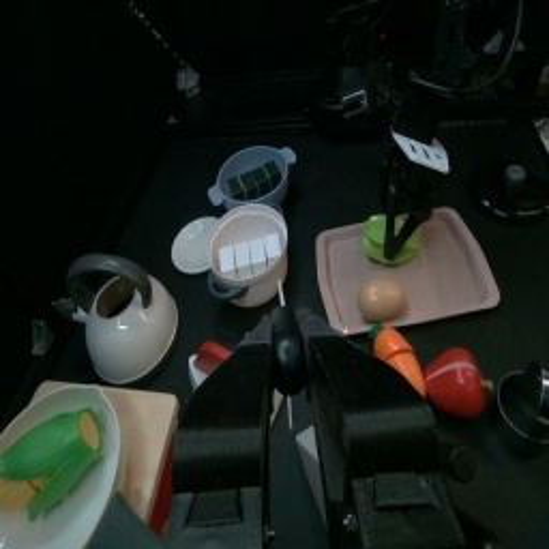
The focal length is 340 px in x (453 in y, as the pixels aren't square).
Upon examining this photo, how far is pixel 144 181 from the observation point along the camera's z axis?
0.758 m

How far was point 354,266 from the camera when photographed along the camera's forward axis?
0.546 m

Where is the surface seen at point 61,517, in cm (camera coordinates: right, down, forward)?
(-21.0, 17.7, 32.5)

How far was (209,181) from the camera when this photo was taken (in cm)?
73.0

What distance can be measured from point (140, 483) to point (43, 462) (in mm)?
91

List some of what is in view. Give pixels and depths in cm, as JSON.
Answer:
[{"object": "kettle", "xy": [121, 322], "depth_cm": 46.5}, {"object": "starfruit", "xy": [376, 239], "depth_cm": 52.8}, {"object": "white cup", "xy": [247, 247], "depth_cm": 54.1}]

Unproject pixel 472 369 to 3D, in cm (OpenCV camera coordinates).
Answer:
(22.0, 7.8, 37.1)

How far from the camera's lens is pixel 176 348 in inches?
20.36

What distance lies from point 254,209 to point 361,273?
193 millimetres

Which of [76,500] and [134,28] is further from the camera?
[134,28]

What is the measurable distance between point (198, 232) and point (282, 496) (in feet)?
1.282

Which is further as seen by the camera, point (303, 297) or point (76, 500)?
point (303, 297)

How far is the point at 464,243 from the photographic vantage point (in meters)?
0.526

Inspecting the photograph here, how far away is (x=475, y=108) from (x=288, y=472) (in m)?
0.661

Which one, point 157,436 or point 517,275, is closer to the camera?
point 157,436

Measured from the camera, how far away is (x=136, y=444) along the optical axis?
14.11 inches

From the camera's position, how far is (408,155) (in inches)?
16.54

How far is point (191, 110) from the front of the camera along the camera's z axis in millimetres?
888
